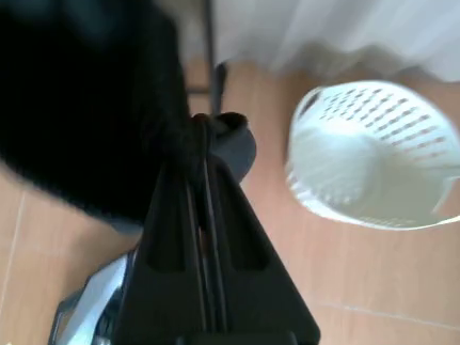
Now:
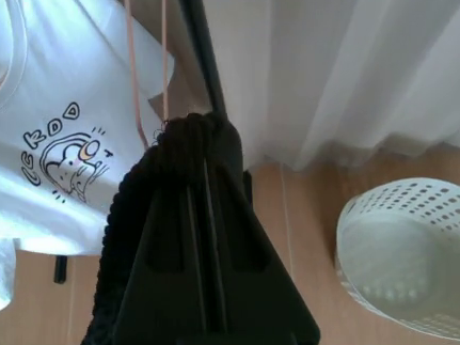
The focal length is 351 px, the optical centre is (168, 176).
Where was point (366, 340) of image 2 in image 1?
[297, 233]
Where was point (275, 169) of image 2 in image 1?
[252, 67]
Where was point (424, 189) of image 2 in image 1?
[384, 98]
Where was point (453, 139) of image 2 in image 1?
[427, 64]
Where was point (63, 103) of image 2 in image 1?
out of view
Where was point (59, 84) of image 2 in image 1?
out of view
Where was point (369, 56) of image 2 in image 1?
out of view
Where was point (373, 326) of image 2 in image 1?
[305, 222]
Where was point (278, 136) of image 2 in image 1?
[260, 25]
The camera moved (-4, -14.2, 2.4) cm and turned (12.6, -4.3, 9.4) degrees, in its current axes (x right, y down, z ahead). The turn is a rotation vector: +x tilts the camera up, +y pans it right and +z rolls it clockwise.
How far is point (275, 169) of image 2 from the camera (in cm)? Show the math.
In image 1: (252, 67)
Lens distortion: small
Without the rotation = (252, 67) rotated by (-12.6, 4.3, -9.4) degrees = (263, 132)
Shift in y = 132 - 169 = -37 px
Pixels from centre = 132 - 176 = -44 px
Depth = (focal length · move down - pixels from centre · move ahead) / shift = (351 · (-14.2) - (-44) · 2.4) / (-37) = (-4984.2 - (-105.6)) / (-37) = -4878.6 / (-37) = 131.9 cm
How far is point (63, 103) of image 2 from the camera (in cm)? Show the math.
In image 1: out of view, so can't triangulate
Depth by eye ≈ 55.4 cm
